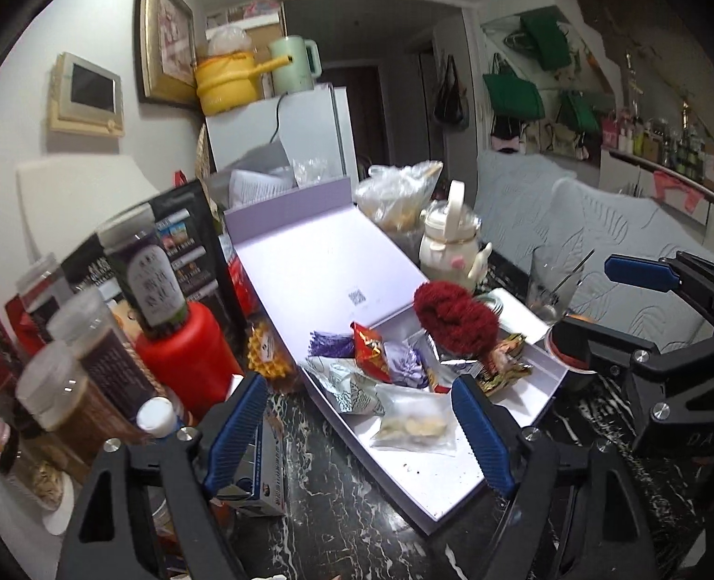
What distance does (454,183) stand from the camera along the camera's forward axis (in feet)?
1.248

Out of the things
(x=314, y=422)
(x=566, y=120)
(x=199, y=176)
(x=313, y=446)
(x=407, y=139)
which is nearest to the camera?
(x=313, y=446)

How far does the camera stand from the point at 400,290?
0.394 metres

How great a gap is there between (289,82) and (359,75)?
3.051 metres

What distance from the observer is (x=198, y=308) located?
0.876 feet

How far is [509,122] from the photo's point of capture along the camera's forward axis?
151.2 centimetres

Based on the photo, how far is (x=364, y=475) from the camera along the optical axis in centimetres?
24.5

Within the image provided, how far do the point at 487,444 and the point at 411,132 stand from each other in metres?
3.582

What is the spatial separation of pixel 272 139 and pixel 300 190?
0.599 m

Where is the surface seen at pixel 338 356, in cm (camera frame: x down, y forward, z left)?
(7.7, 32.2, 2.1)

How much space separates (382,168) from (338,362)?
394 millimetres

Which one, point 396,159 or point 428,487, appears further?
point 396,159

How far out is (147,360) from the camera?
20.9 cm

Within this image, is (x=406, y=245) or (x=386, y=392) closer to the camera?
(x=386, y=392)

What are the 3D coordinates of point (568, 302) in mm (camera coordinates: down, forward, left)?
(17, 346, -323)

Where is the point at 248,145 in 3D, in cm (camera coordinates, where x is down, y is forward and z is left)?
(-50.7, 84.8, 37.7)

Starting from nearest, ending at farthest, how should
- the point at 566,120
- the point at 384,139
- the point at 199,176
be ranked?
1. the point at 199,176
2. the point at 566,120
3. the point at 384,139

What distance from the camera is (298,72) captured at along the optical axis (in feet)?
2.554

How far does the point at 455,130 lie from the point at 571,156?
1.053 meters

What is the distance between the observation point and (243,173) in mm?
512

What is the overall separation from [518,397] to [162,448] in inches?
13.81

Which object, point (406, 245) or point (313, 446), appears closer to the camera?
point (313, 446)

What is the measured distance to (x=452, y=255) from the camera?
0.399m
